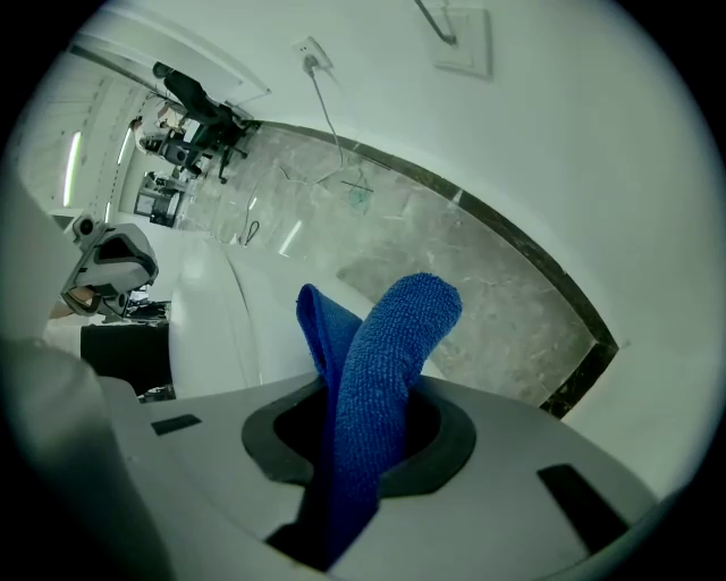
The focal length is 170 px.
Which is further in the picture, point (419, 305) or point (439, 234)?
point (439, 234)

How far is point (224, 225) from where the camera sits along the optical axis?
1215mm

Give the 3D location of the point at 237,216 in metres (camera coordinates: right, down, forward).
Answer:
(-0.954, -0.546, 1.083)

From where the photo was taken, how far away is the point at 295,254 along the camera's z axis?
0.737 meters

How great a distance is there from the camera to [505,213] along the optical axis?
310 mm

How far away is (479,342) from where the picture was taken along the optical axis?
0.410m

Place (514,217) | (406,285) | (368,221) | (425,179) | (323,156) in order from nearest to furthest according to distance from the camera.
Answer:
(406,285) → (514,217) → (425,179) → (368,221) → (323,156)

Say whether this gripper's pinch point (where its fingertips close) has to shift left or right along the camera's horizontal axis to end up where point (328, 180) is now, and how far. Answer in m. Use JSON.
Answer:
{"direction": "left", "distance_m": 0.144}

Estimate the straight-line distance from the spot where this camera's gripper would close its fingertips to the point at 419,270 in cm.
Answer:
43.9

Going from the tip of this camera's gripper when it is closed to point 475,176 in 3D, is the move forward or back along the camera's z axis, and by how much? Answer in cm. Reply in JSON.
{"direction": "forward", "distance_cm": 18.9}

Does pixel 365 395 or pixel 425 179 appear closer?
pixel 365 395

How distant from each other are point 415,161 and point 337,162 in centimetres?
41.9

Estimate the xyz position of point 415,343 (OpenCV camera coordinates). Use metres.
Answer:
(0.024, 0.026, 0.076)

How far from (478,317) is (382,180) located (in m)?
0.545

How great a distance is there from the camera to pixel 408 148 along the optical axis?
14.70 inches

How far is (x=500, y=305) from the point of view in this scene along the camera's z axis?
15.35 inches

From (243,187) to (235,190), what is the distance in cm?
18.4

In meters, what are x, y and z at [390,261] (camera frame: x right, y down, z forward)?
(0.089, -0.083, 0.536)

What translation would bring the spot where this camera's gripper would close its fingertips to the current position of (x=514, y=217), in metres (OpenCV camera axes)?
(0.347, -0.211, 0.188)

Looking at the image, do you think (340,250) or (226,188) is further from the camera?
(226,188)

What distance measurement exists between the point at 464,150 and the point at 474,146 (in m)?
0.030

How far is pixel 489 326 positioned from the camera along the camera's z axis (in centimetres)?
40.1

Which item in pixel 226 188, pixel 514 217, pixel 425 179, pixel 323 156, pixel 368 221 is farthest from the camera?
pixel 226 188

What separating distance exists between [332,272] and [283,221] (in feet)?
1.444

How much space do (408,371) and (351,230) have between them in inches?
23.37

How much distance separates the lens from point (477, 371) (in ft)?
1.328

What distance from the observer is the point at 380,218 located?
558 mm
